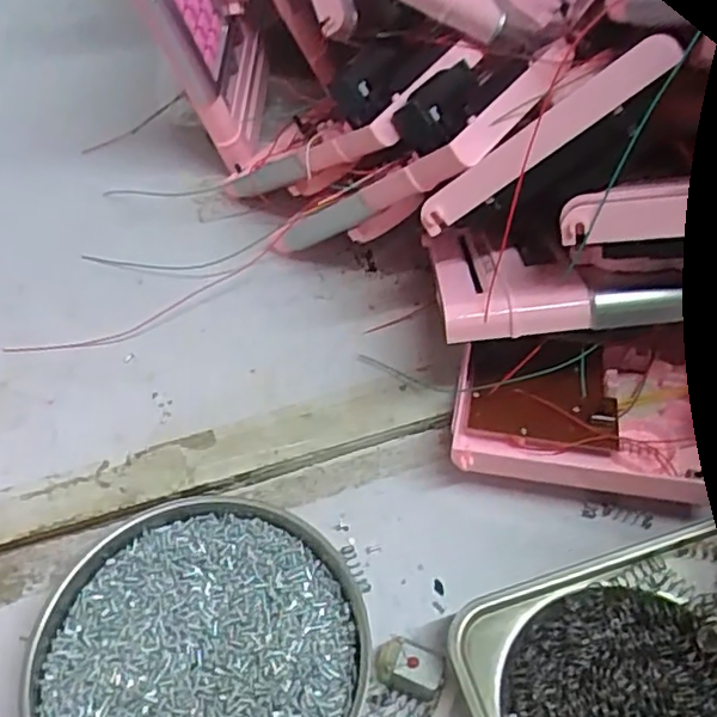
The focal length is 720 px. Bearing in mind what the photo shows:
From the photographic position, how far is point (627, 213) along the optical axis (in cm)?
29.8

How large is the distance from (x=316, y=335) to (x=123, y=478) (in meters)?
0.134

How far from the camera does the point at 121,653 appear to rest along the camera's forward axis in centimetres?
30.5

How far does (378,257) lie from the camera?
0.468m

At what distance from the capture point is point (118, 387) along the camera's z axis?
1.305ft

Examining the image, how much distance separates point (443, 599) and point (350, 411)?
109 millimetres

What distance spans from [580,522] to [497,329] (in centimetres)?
10.7

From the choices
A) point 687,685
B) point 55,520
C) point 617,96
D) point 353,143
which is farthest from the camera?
point 353,143

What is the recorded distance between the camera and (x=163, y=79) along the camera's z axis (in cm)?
53.9

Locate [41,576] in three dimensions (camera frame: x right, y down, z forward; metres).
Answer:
(-0.149, 0.102, 0.339)

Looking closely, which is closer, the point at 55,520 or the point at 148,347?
the point at 55,520

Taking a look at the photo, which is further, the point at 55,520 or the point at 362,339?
the point at 362,339

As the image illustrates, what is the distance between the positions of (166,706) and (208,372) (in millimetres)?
173

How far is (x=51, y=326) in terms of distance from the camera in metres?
0.425

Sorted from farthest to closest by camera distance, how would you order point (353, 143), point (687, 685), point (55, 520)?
1. point (353, 143)
2. point (55, 520)
3. point (687, 685)

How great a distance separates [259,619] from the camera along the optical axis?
31.9cm

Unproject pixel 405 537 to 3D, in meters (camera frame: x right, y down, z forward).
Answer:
(0.023, 0.088, 0.358)

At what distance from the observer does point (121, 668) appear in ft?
0.985

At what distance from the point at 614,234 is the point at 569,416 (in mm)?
102

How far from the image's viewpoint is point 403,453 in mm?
384

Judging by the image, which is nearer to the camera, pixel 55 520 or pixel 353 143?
pixel 55 520

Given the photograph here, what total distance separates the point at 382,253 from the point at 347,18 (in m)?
0.141

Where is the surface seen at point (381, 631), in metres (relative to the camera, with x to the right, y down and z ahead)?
(0.011, 0.124, 0.328)
